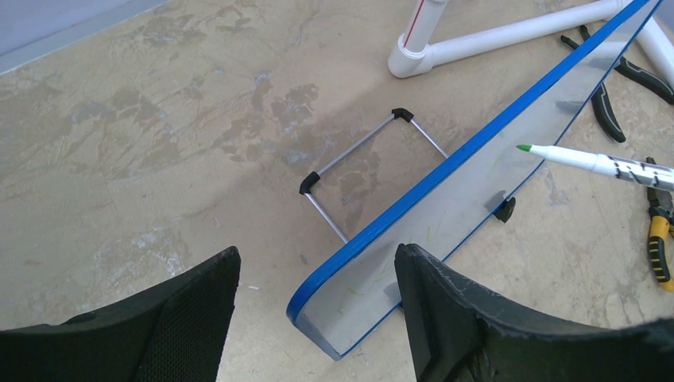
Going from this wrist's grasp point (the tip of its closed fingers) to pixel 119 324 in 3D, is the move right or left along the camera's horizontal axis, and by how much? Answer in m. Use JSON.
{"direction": "left", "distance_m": 0.035}

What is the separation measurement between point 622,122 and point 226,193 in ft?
1.638

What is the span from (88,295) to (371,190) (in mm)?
280

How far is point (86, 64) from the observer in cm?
35.6

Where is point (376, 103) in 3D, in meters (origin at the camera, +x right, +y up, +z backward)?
(0.039, 0.103, -0.392)

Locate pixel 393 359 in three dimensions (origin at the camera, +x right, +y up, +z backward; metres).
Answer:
(0.048, -0.156, -0.322)

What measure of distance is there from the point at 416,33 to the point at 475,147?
0.234 metres

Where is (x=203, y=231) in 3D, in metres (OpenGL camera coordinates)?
(-0.134, -0.036, -0.328)

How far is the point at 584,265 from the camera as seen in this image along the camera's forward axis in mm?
377

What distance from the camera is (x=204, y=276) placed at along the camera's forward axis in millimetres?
104

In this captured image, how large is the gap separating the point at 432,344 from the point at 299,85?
339 mm

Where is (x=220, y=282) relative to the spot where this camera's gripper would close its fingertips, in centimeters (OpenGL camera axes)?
(-3.3, -0.6, 3.3)

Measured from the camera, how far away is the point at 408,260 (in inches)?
5.24

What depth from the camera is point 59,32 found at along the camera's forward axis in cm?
37.1

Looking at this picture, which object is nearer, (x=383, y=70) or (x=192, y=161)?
(x=192, y=161)

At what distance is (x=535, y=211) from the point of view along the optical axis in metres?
0.386

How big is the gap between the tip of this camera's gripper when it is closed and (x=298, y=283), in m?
0.193

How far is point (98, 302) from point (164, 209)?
0.096m

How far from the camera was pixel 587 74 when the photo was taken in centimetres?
20.9

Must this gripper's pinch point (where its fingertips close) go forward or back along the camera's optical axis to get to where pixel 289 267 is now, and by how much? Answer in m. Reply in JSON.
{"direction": "forward", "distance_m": 0.182}

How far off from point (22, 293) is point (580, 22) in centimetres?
69.9

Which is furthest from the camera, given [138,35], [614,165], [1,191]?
[138,35]

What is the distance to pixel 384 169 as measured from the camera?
0.372 m

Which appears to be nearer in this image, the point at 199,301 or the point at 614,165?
the point at 199,301

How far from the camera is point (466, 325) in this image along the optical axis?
0.250ft

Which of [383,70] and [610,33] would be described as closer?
[610,33]

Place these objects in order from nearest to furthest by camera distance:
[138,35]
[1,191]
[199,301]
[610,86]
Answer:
[199,301], [1,191], [138,35], [610,86]
